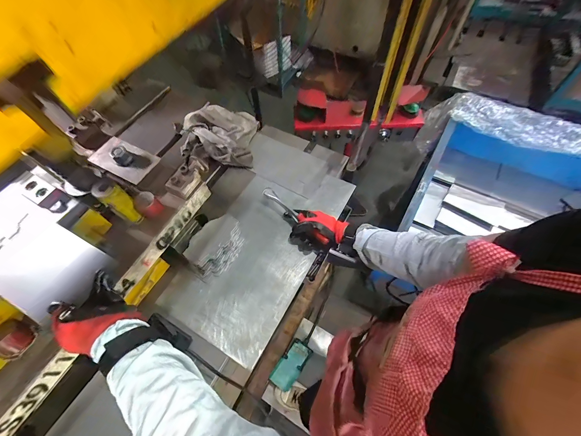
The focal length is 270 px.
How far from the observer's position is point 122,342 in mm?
317

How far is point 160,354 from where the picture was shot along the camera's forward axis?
31.2 cm

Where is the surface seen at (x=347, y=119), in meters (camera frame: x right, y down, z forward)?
(0.274, -0.474, 1.288)

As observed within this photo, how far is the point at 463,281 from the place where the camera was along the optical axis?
10.37 inches

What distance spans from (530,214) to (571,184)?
0.927 feet

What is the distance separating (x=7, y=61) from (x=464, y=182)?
173.8 cm

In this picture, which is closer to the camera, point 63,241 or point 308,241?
point 63,241

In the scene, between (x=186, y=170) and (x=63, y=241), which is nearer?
(x=63, y=241)

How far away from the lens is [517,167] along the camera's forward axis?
1.395 m

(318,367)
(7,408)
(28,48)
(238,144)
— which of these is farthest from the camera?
(318,367)

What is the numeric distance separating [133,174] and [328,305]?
1.144 meters

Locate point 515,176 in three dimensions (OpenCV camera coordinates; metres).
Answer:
(1.198, -0.223, 1.423)

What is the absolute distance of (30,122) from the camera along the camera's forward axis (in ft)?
0.588

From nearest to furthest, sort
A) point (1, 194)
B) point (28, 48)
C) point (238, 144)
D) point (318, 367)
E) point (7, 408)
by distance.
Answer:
point (28, 48), point (7, 408), point (1, 194), point (238, 144), point (318, 367)

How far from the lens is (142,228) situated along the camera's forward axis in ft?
1.754

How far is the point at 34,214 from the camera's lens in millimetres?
457

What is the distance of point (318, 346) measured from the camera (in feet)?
4.204

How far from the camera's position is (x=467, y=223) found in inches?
55.10

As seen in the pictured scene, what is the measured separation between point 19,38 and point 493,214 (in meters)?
1.709

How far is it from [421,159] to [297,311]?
1.134 metres

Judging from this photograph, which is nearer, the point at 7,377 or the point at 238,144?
the point at 7,377

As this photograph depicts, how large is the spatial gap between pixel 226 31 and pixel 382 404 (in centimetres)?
290.6

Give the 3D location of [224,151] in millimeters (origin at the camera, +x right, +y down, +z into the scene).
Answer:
(-190, -191, 762)
